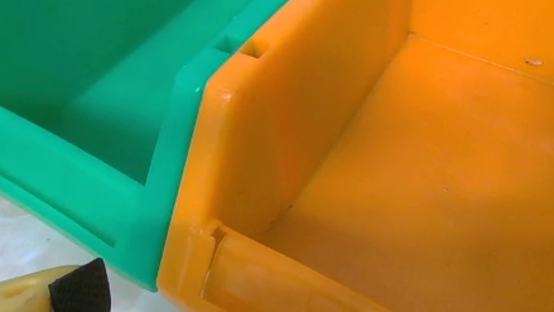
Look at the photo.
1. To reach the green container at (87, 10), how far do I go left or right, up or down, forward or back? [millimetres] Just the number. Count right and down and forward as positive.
-113, -14, +148
